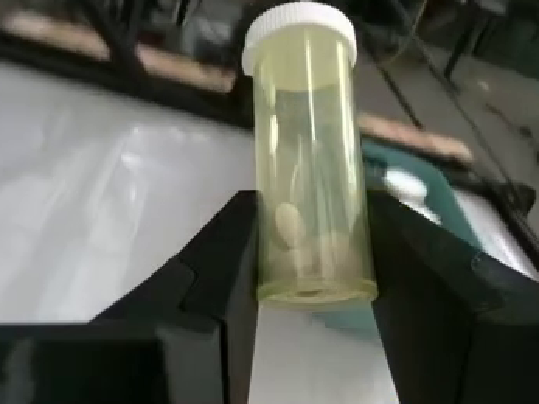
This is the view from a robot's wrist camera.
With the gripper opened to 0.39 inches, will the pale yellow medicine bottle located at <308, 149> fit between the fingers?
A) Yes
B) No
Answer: B
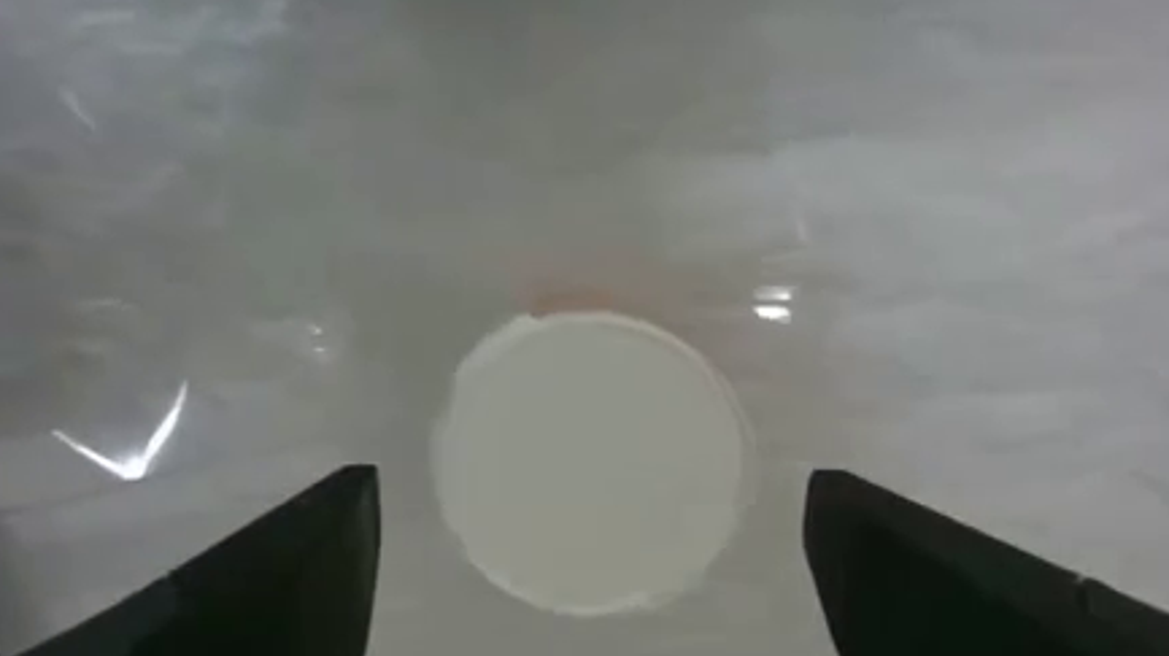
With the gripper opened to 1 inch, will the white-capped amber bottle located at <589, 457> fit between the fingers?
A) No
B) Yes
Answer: A
